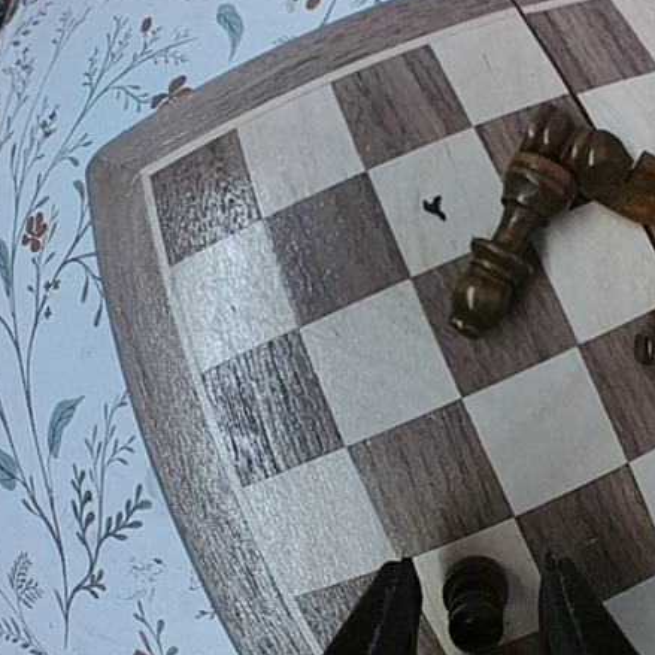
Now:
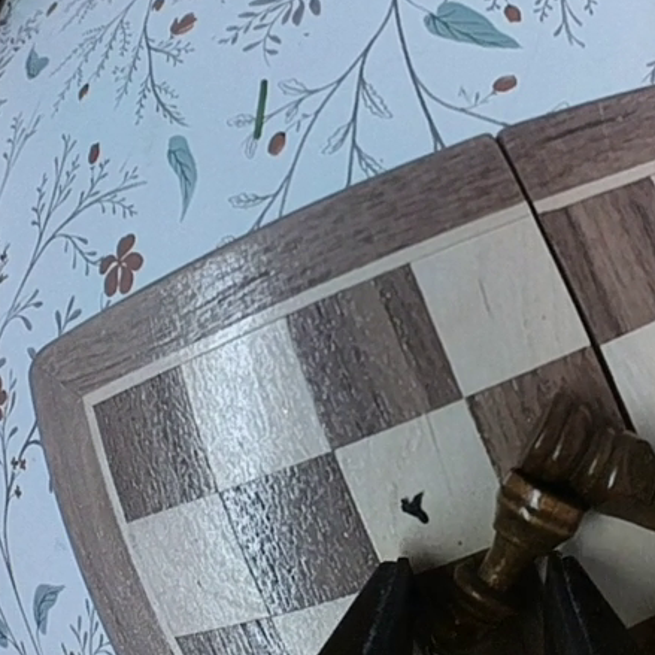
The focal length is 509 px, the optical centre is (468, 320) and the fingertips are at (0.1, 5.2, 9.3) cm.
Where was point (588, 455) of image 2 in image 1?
[570, 140]
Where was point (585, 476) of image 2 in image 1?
[570, 157]
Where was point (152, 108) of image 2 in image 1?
out of view
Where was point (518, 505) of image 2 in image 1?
[520, 167]
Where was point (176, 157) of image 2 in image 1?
[225, 18]
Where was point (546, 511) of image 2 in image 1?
[543, 168]
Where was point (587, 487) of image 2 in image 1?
[573, 163]
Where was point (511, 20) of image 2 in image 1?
out of view
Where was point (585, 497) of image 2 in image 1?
[573, 169]
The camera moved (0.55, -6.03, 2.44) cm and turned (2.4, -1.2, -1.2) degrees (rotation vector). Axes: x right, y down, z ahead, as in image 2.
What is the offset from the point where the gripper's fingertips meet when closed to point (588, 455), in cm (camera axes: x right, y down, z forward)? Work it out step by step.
Match in image 1: (570, 140)
Lens distortion: small
Without the rotation = (570, 140) rotated by (-2.4, 1.2, 1.2) degrees = (583, 165)
Shift in y = 165 − 455 = -290 px
Pixels from centre = 165 − 320 = -155 px
Depth = (focal length × move down − pixels from centre × move ahead) ÷ shift = (509 × (-6.03) − (-155) × 2.44) ÷ (-290) = (-3069.27 − (-378.2)) ÷ (-290) = -2691.07 ÷ (-290) = 9.3 cm
Right of the camera ≈ 2.3 cm
Down from the camera ≈ 2.6 cm
Offset = (right, down, depth) − fingertips = (2.3, 2.6, 9.3) − (0.1, 5.2, 9.3) = (2.2, -2.6, 0.0) cm
Would the fingertips close on that exact spot? no
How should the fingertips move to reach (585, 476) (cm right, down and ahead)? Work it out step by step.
Match in image 1: (570, 157)
Lens distortion: small
Without the rotation = (570, 157) rotated by (-2.4, 1.2, 1.2) degrees = (583, 182)
Shift in y = 182 − 476 = -294 px
Pixels from centre = 182 − 320 = -138 px
Depth = (focal length × move down − pixels from centre × move ahead) ÷ shift = (509 × (-6.03) − (-138) × 2.44) ÷ (-294) = (-3069.27 − (-336.72)) ÷ (-294) = -2732.55 ÷ (-294) = 9.3 cm
Right of the camera ≈ 2.2 cm
Down from the camera ≈ 3.0 cm
Offset = (right, down, depth) − fingertips = (2.2, 3.0, 9.3) − (0.1, 5.2, 9.3) = (2.1, -2.2, 0.0) cm
Would the fingertips close on that exact spot? no
